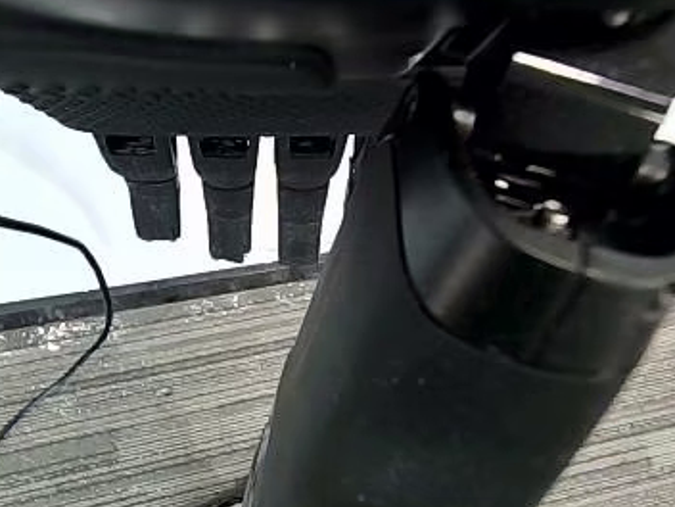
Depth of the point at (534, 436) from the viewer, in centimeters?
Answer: 6.9 cm
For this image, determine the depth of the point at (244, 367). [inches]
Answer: 25.0 in
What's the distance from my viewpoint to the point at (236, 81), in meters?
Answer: 0.062 m
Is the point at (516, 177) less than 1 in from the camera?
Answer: no
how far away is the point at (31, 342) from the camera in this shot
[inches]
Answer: 22.6 in
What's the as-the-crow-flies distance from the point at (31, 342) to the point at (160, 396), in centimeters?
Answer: 14.3 cm
